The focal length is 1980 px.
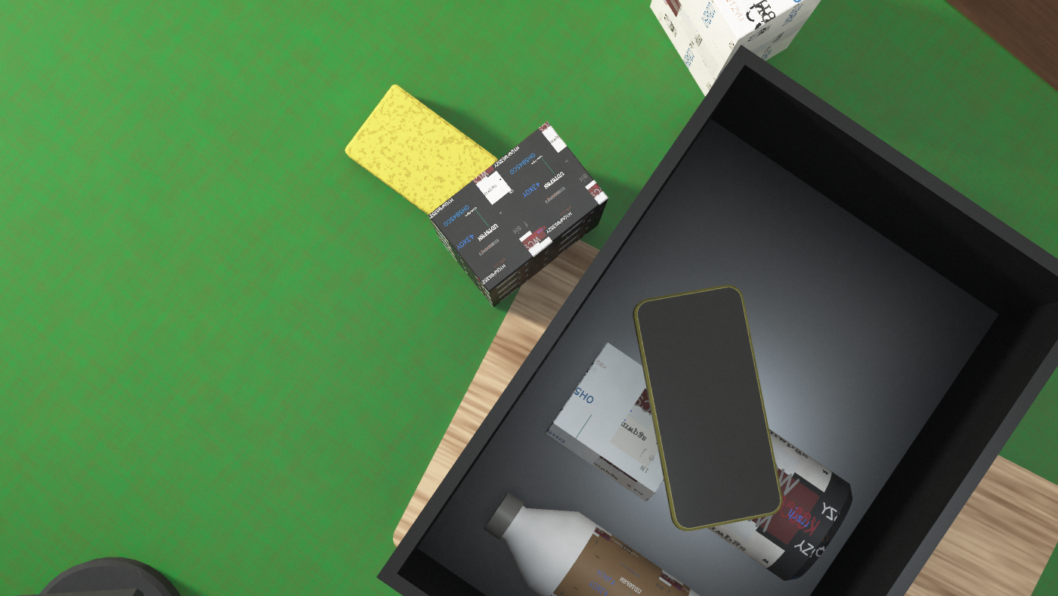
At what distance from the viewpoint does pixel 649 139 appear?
139.1cm

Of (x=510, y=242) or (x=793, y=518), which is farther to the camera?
(x=793, y=518)

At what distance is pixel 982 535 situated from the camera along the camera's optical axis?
137.3 cm

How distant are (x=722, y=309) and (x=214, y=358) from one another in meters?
0.36

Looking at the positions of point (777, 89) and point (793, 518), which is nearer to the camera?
point (777, 89)

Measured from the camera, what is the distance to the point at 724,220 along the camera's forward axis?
138.5cm

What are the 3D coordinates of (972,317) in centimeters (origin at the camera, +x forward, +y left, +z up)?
(138.1, -31.0, -1.3)

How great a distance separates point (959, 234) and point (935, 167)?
0.17 metres

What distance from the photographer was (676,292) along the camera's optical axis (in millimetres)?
1382

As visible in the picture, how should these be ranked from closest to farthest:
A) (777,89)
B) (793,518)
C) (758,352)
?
(777,89) < (793,518) < (758,352)

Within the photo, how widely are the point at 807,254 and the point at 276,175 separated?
1.234 ft

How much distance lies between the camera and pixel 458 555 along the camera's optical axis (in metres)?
1.37

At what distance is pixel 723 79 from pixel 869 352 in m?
0.29

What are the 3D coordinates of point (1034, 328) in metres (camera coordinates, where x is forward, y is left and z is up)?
(1.243, -0.317, -0.019)

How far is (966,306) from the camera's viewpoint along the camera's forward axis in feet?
4.53

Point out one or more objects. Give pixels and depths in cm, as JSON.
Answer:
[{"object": "phone", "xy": [707, 408], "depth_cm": 128.8}, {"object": "sponge", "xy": [416, 151], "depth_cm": 136.1}]

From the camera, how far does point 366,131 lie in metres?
1.36

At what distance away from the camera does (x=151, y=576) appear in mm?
1342
